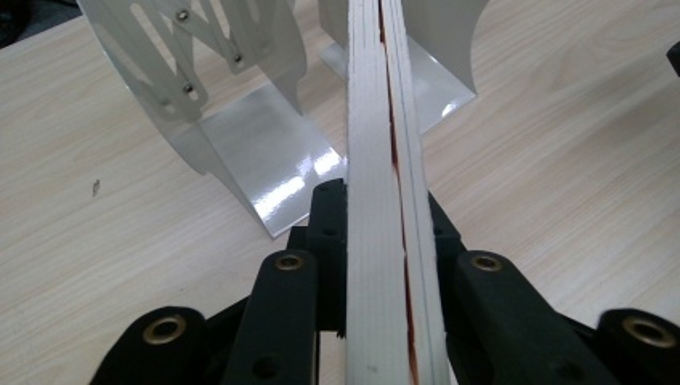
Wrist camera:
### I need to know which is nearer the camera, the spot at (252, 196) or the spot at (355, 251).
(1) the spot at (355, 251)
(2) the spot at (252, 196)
1

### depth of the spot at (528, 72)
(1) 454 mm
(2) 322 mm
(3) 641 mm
2

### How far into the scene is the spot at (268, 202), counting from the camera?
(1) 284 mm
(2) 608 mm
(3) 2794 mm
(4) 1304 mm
1

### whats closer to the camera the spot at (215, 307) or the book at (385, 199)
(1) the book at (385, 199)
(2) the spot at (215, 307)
1

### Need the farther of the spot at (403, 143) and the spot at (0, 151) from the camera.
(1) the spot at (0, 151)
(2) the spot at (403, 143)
1

